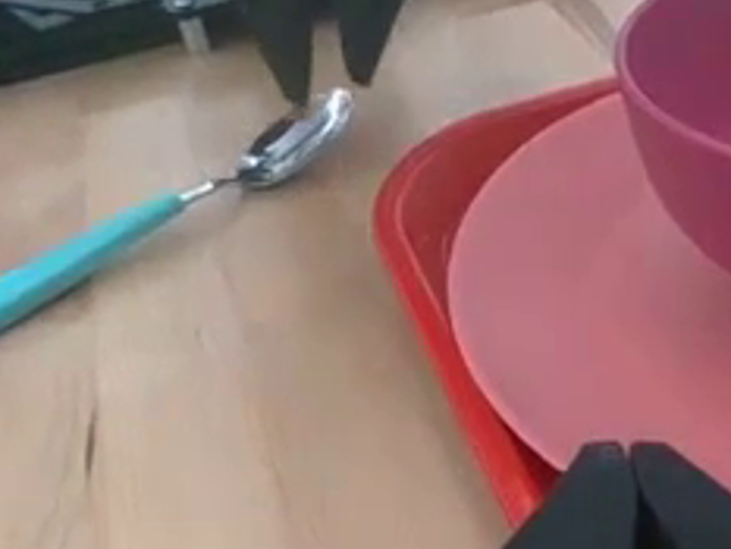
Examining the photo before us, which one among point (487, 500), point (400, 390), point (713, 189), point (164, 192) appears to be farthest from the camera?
point (164, 192)

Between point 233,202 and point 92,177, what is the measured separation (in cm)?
7.7

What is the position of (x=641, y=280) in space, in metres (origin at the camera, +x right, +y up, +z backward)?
(0.091, -0.002, -0.324)

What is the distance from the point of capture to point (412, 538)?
270mm

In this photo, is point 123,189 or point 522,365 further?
point 123,189

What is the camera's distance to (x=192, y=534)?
0.951 feet

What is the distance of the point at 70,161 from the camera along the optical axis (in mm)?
483

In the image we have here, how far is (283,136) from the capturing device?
1.428ft

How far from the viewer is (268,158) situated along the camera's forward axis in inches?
16.87

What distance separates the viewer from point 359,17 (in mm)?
433

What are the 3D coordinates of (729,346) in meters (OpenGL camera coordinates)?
(0.110, -0.022, -0.292)

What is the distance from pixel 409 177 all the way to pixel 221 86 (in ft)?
0.579

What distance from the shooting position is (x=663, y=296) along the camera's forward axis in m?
0.317

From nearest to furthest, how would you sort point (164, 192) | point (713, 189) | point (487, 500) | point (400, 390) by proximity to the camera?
point (713, 189), point (487, 500), point (400, 390), point (164, 192)

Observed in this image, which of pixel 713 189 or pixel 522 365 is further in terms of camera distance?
pixel 522 365

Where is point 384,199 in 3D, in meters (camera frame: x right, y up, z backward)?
(0.008, 0.026, -0.365)

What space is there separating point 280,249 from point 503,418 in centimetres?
15.4

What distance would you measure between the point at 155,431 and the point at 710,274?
18.4 cm

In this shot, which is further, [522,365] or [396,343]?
[396,343]

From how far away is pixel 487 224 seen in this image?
34.1 cm

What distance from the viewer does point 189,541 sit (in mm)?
288

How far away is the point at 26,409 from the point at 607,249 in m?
0.198

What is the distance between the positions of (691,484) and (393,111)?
15.26 inches
